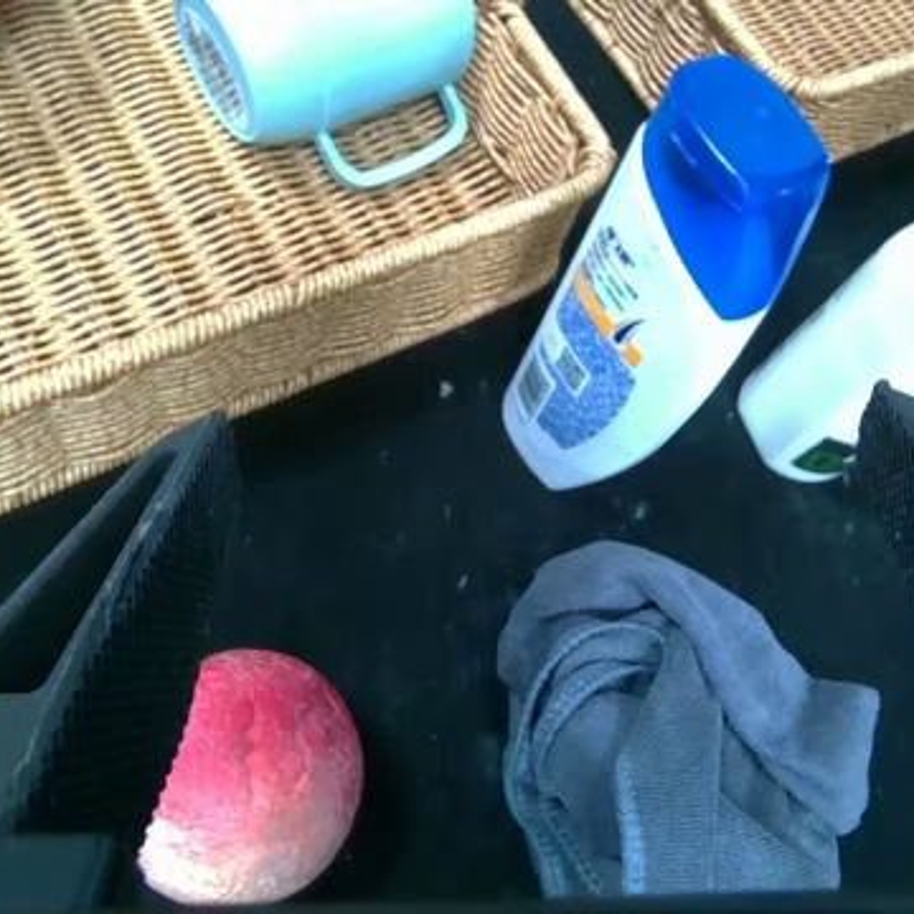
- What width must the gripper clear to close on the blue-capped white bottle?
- Best guess: 5.5cm.
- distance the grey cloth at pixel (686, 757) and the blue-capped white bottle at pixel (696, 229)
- I'd say 13.9cm.
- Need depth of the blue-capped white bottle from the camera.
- The blue-capped white bottle sits about 19.5cm away.
